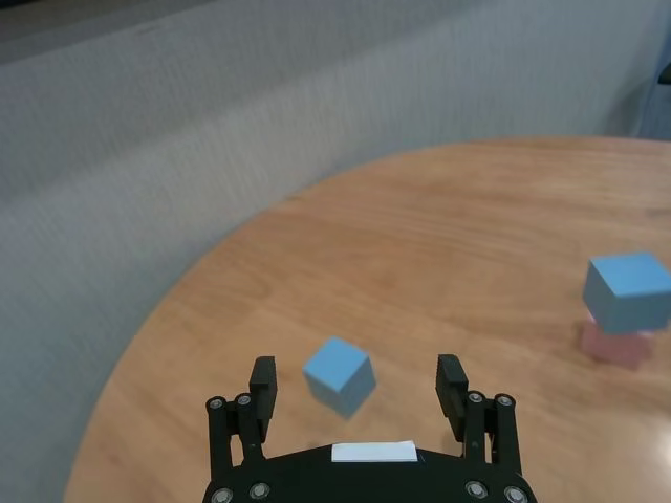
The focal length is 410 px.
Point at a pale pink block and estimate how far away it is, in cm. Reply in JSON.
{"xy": [625, 350], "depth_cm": 22.5}
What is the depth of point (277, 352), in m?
0.302
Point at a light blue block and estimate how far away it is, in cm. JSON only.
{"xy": [627, 287], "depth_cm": 20.4}
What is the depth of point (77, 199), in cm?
35.3
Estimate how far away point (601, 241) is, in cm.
31.7
